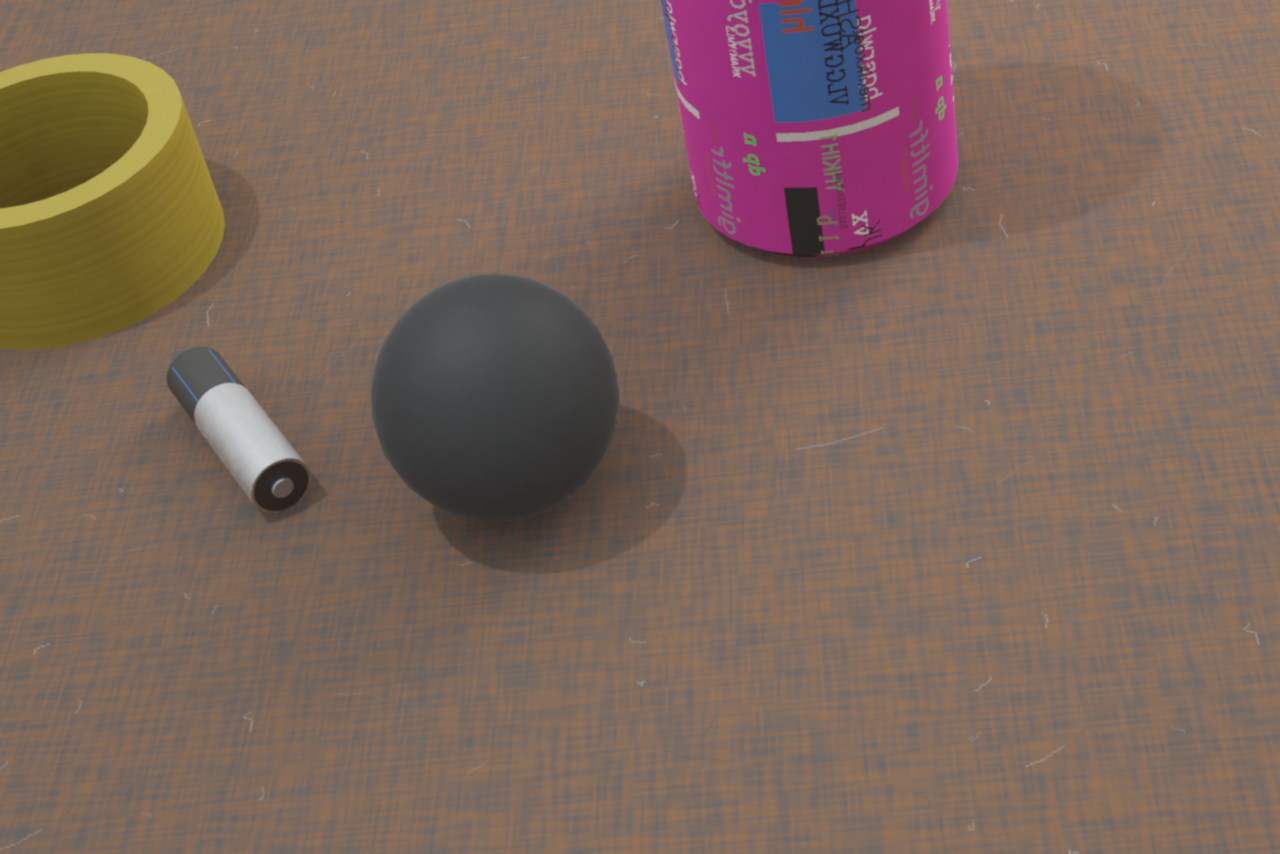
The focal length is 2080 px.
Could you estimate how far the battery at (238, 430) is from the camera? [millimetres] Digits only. 591
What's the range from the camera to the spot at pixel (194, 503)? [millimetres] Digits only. 598
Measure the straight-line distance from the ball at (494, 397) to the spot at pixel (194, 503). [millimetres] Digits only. 120
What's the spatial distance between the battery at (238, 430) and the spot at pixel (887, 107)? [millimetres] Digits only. 208
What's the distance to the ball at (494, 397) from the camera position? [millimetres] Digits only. 526
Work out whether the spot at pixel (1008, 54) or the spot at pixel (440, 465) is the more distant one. spot at pixel (1008, 54)
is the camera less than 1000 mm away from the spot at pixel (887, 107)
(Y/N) Y
